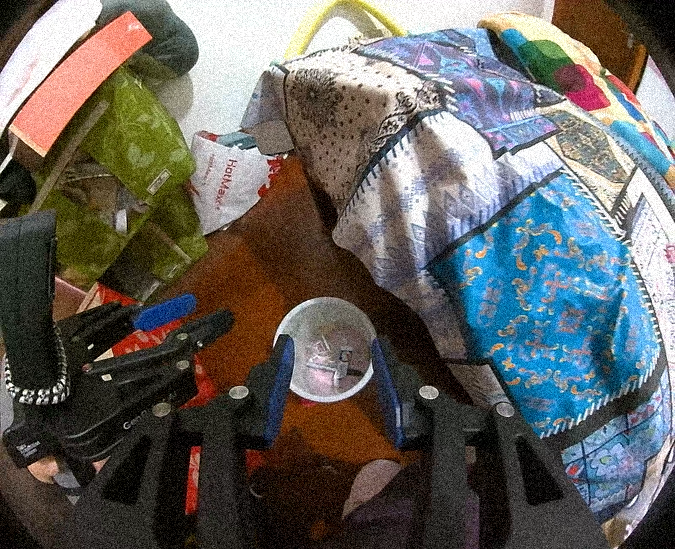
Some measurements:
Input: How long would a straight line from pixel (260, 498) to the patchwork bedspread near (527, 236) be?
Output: About 753 mm
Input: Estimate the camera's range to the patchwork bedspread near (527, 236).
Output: About 175 mm
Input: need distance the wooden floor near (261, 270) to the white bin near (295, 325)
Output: About 275 mm
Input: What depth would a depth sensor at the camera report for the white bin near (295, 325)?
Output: About 481 mm
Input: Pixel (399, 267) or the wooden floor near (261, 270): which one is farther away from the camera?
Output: The wooden floor near (261, 270)
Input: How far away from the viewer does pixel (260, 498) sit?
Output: About 472 mm
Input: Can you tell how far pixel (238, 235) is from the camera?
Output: About 754 mm
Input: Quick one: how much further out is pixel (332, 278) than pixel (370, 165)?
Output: About 441 mm
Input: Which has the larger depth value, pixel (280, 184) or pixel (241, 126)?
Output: Pixel (280, 184)
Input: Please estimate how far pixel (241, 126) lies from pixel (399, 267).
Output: About 358 mm
